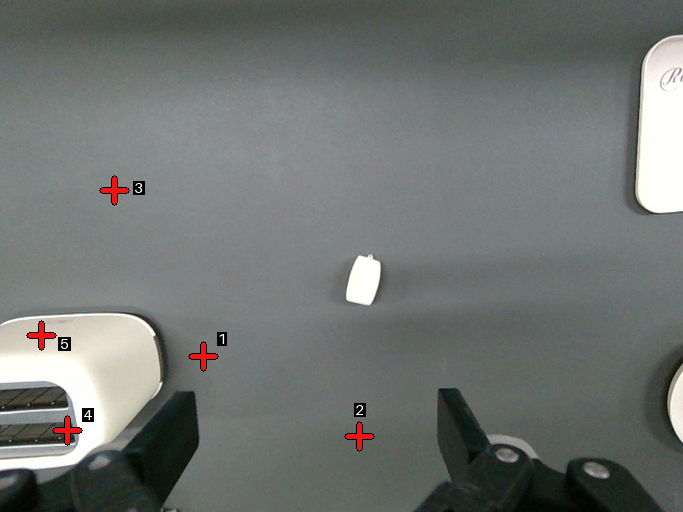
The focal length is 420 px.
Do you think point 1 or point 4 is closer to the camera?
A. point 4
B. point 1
A.
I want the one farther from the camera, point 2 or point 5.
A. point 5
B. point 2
B.
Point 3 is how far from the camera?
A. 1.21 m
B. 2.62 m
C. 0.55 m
C.
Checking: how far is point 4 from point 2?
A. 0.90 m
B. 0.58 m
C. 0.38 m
C.
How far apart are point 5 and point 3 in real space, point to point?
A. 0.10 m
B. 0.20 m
B.
